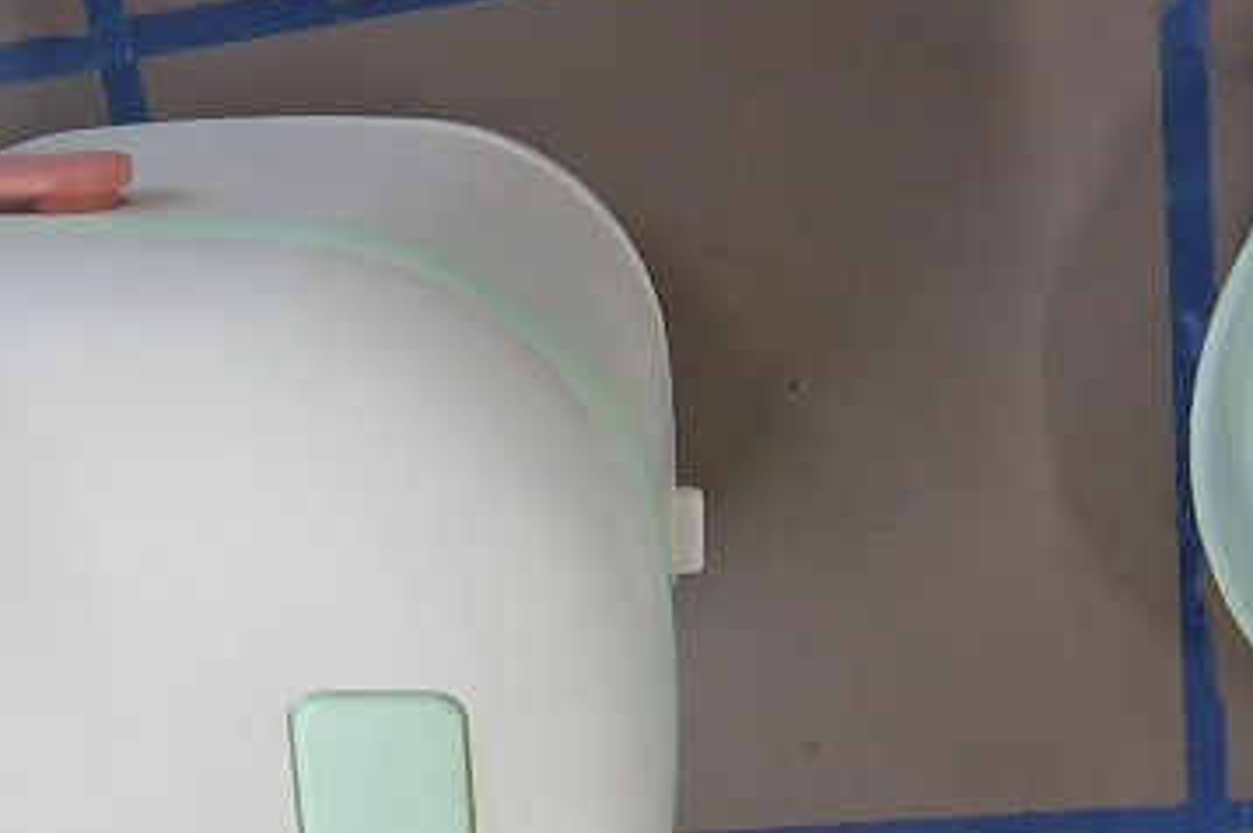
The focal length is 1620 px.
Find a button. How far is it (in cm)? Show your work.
Position in the image: (383, 757)
Endpoints: (301, 831), (469, 821)
Size in pixels = sqrt((469 - 301)^2 + (831 - 821)^2) = 168 px
True size: about 2.5 cm
Depth = focal length * true size / size in pixels = 1620 * 2.5 / 168 = 24.1 cm
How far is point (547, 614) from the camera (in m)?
0.228
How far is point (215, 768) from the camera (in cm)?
23.6
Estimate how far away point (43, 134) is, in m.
0.403
